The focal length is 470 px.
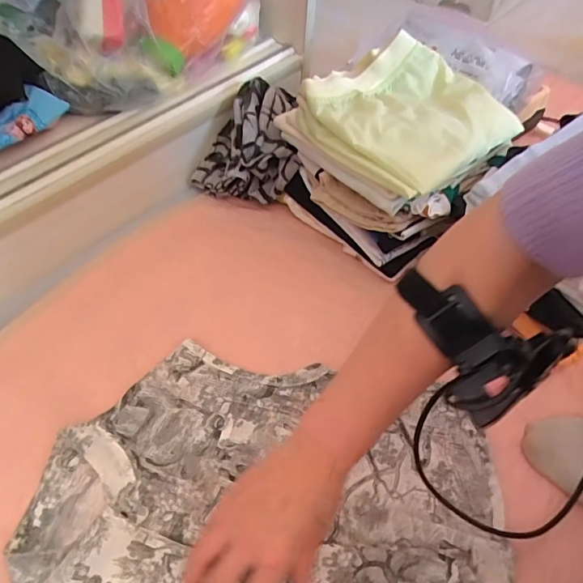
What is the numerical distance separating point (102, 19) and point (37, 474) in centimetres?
47.2

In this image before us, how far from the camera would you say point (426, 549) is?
0.394m

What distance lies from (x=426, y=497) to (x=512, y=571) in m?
0.085

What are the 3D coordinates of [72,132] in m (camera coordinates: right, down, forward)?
(-0.263, -0.191, 0.564)

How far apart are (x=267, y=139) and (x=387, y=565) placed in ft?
1.586

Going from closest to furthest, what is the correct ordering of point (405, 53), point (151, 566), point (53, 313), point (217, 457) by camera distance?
point (151, 566), point (217, 457), point (53, 313), point (405, 53)

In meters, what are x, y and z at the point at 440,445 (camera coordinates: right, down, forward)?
(0.146, 0.152, 0.462)

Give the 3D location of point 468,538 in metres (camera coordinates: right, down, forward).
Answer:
(0.153, 0.213, 0.406)

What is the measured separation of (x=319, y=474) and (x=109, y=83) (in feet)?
1.580

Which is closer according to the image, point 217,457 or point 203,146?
point 217,457

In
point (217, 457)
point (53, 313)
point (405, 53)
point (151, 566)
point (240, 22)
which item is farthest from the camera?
point (240, 22)

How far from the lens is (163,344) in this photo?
53.1 cm

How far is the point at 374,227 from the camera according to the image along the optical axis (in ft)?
1.760

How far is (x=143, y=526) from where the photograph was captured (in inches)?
15.73

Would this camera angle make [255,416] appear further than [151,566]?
Yes

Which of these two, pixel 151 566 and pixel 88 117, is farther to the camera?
pixel 88 117

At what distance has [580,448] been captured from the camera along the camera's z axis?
46.8 cm

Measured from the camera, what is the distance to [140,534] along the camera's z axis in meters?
0.392

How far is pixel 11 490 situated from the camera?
0.420 m

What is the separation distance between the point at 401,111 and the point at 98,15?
0.349 metres

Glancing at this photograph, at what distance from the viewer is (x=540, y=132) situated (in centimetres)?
78.2

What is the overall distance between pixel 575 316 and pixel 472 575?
0.832 feet

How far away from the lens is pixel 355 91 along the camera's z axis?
1.817 feet
